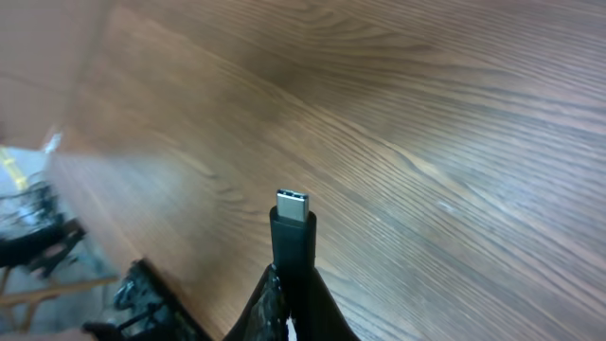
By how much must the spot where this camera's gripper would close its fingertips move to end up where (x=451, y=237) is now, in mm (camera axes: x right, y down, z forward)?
(159, 37, 227)

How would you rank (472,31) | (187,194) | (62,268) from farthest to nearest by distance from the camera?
1. (62,268)
2. (187,194)
3. (472,31)

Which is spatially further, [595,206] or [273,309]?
[595,206]

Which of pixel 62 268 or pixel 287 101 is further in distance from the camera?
pixel 62 268

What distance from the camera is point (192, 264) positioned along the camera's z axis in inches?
18.79

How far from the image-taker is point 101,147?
2.023 feet

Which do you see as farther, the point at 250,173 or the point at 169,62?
the point at 169,62

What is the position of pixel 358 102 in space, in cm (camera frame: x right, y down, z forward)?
(7.2, -8.3, 38.3)

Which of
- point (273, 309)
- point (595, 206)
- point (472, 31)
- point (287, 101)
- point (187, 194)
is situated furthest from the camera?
point (187, 194)

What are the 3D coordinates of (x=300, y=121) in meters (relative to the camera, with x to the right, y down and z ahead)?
(0.000, -0.064, 0.417)

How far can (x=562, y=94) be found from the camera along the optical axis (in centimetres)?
29.2

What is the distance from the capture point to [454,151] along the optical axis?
329 mm

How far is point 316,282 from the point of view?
0.079 metres

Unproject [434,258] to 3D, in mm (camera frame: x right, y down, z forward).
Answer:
(143, 95, 327)

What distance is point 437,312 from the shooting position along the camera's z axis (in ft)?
1.051

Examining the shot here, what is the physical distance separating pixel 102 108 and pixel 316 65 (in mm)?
480

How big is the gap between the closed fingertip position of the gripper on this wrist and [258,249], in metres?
0.345

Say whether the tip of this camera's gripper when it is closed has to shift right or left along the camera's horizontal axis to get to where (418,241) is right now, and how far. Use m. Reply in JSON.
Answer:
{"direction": "right", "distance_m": 0.130}

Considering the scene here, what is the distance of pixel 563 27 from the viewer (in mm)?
297

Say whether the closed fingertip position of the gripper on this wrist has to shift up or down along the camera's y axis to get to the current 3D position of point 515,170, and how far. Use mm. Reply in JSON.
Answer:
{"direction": "up", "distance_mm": 34}

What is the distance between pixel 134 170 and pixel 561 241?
618mm

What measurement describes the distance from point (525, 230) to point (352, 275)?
0.600 feet

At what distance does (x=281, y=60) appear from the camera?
0.442 m

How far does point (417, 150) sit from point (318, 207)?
5.42 inches

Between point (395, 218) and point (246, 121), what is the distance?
0.824 feet

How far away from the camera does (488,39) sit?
0.325 metres

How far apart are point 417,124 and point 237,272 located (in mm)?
312
